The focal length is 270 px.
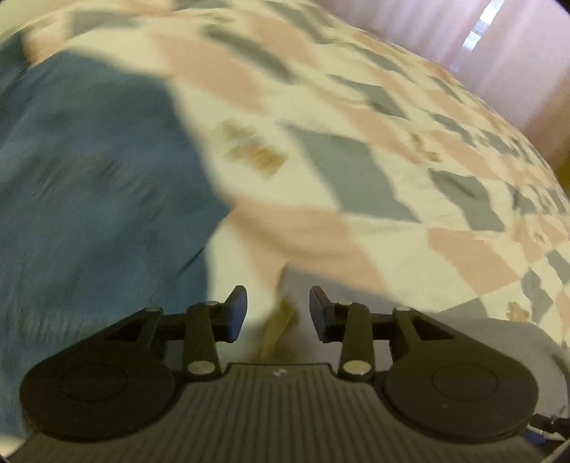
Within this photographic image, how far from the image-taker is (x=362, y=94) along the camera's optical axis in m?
0.423

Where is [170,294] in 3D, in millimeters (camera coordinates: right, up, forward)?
(-73, -45, 163)

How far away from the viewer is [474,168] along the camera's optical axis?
1.394 feet

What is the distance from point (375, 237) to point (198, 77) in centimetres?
27.0

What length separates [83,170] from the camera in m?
0.142

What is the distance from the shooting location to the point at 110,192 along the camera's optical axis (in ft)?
0.494

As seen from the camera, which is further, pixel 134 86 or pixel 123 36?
pixel 123 36

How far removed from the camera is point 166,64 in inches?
9.61

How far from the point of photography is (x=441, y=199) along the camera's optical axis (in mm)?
358

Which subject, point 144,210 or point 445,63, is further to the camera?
point 445,63

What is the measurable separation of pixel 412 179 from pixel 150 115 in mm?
342

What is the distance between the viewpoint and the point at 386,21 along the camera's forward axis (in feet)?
3.532

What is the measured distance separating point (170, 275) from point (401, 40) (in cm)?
166.9

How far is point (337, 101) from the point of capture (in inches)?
14.86

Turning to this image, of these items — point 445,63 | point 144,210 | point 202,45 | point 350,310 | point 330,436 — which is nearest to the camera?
point 330,436

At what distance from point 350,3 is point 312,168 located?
57.68 inches

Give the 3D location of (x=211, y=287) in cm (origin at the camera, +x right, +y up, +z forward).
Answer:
(-5.3, -4.6, 19.6)

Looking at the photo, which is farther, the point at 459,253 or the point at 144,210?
the point at 459,253

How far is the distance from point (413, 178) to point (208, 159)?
29.0cm

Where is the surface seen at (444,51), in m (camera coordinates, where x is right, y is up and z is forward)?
(0.954, 1.023, 1.066)

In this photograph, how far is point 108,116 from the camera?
159mm

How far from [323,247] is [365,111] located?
10.84 inches

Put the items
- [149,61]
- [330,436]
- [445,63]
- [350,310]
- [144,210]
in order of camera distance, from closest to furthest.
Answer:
[330,436] < [350,310] < [144,210] < [149,61] < [445,63]
